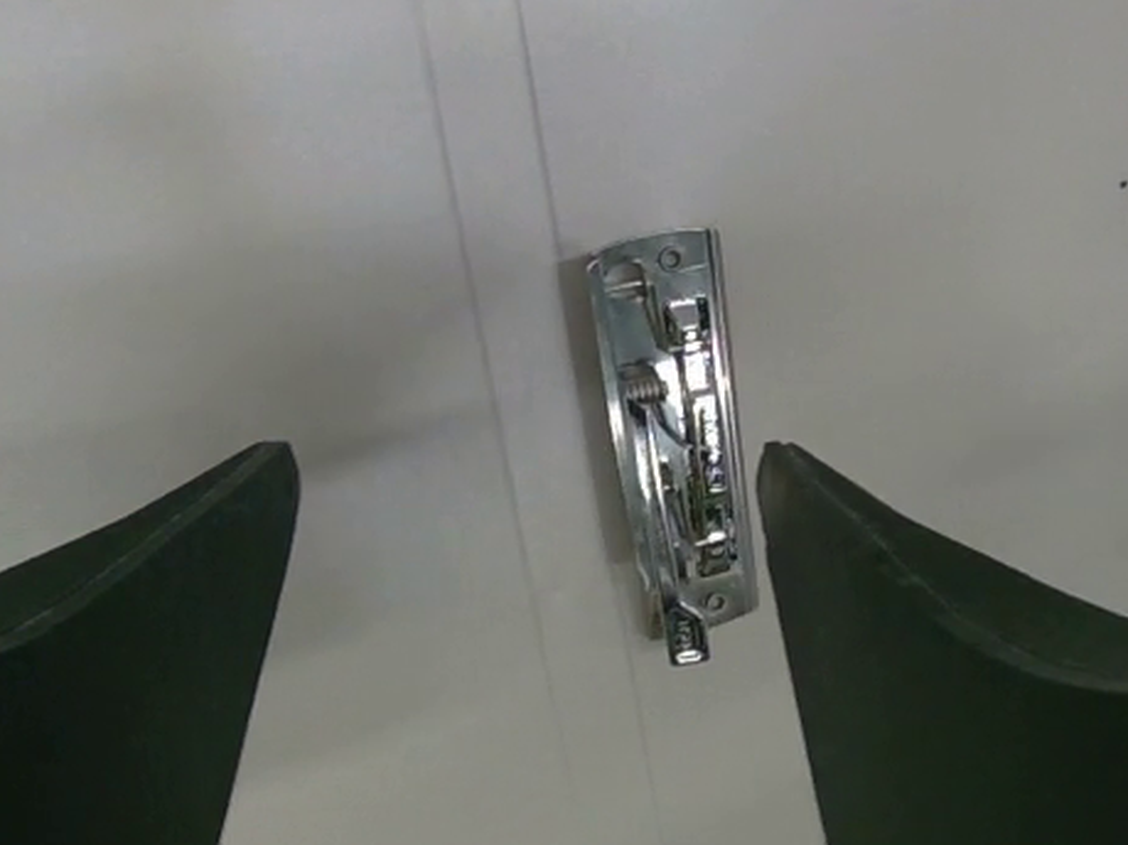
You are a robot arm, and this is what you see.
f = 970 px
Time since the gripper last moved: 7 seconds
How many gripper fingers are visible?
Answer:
There are two gripper fingers visible.
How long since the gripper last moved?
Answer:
The gripper last moved 7 seconds ago.
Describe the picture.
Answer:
A shiny silver metal clip mechanism lies on a pale surface between two dark gripper fingers.
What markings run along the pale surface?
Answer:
Two thin, dark lines
